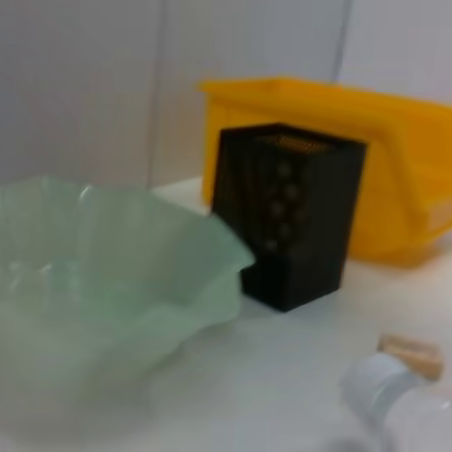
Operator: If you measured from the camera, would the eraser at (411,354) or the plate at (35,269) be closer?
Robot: eraser
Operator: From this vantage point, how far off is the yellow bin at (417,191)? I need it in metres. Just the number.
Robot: 0.462
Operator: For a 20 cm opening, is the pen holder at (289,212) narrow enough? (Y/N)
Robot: Y
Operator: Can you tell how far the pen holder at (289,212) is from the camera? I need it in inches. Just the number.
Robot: 15.3
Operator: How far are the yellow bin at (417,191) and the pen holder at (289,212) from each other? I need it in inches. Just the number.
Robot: 5.3
